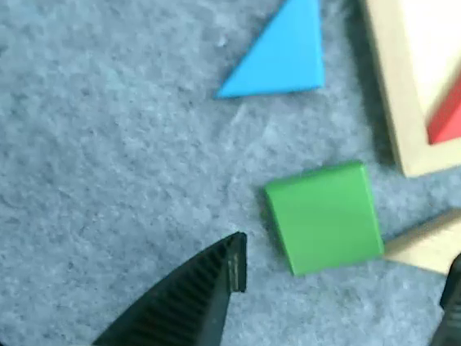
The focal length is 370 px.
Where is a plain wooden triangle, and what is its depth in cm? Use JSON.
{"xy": [434, 241], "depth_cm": 13.5}
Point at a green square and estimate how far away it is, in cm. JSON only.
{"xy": [325, 215], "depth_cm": 13.1}
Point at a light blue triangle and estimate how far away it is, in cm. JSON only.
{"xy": [279, 51], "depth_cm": 11.3}
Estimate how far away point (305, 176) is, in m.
0.131
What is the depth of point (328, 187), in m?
0.128
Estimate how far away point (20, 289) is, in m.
0.149
